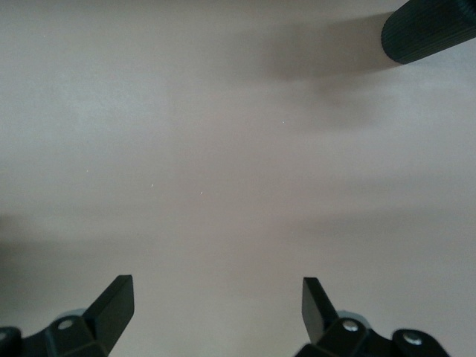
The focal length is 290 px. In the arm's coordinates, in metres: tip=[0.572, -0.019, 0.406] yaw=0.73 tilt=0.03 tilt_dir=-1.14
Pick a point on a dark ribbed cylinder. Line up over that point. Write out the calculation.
Dark ribbed cylinder: at (424, 27)
Going straight down, the gripper lands at: (233, 181)
Error right in the picture ≈ 0.266 m
Error up in the picture ≈ 0.228 m
Picture right, in the arm's axes = (cos(yaw), sin(yaw)) = (cos(0.73), sin(0.73)) = (0.745, 0.667)
Picture up, in the arm's axes = (-sin(yaw), cos(yaw)) = (-0.667, 0.745)
Move = error right × picture right + error up × picture up = 0.266 × (0.745, 0.667) + 0.228 × (-0.667, 0.745) = (0.046, 0.347) m
New position = tip + move = (0.572, -0.019) + (0.046, 0.347) = (0.618, 0.328) m
Distance to move = √(0.046² + 0.347²) = 0.350 m
Already lined up (within 0.02 m)? 0.350 ≥ 0.02, so no
